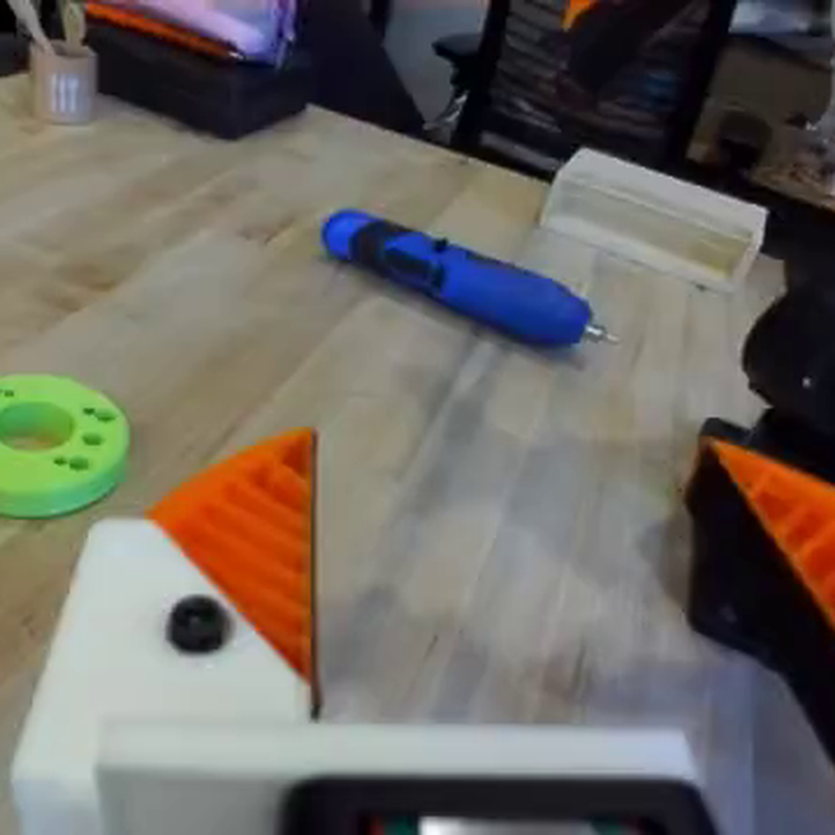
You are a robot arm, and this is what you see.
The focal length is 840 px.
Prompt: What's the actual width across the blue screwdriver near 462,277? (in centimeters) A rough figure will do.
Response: 4

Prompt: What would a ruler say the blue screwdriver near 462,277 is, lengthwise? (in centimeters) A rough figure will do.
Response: 23

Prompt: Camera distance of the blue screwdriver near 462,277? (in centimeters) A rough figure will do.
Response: 60

